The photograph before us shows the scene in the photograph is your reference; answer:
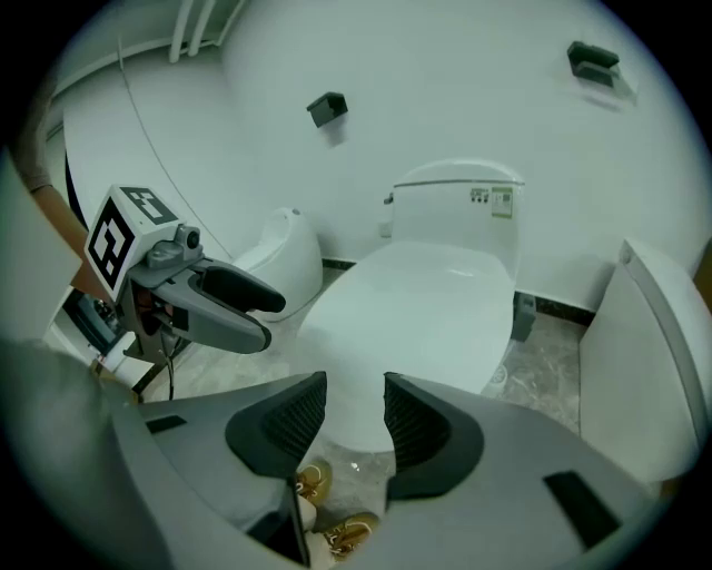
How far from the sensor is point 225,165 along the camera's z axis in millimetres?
1064

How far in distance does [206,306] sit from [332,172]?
109.0 centimetres

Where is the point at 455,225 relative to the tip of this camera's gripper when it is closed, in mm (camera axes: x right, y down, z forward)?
(281, -222, 299)

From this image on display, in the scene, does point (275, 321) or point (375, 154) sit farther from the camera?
point (275, 321)

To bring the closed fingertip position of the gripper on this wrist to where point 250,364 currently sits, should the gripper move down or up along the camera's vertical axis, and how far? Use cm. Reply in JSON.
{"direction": "down", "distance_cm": 39.6}

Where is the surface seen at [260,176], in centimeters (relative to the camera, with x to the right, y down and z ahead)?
(-92.7, -108.2, 133.5)

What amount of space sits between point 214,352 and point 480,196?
1624 millimetres

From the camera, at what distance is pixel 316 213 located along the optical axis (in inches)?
48.05

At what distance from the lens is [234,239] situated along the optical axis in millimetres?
1326

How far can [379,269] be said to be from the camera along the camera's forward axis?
0.410m

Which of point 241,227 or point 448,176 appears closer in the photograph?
point 448,176

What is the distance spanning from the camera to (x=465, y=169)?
0.328 m

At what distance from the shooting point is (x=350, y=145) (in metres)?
0.735

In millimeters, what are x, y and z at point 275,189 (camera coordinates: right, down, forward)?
(-742, -898, 1334)

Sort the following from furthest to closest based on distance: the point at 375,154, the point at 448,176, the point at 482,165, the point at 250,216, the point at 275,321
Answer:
1. the point at 250,216
2. the point at 275,321
3. the point at 375,154
4. the point at 448,176
5. the point at 482,165

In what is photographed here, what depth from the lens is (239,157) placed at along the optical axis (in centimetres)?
112.6

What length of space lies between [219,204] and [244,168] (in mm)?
407

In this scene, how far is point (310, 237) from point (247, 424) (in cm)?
112.0

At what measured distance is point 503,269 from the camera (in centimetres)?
28.3

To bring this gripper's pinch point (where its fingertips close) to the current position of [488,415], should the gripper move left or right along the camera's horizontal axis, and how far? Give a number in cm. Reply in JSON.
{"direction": "right", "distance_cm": 5.2}

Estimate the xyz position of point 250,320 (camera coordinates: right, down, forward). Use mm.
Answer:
(-83, 26, 118)

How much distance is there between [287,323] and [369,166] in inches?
40.94

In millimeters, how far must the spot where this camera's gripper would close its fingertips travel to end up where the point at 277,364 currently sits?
879

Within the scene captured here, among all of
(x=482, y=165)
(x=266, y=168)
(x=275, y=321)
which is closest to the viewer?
(x=482, y=165)

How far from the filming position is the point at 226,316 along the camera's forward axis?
0.104 m

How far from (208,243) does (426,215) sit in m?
1.663
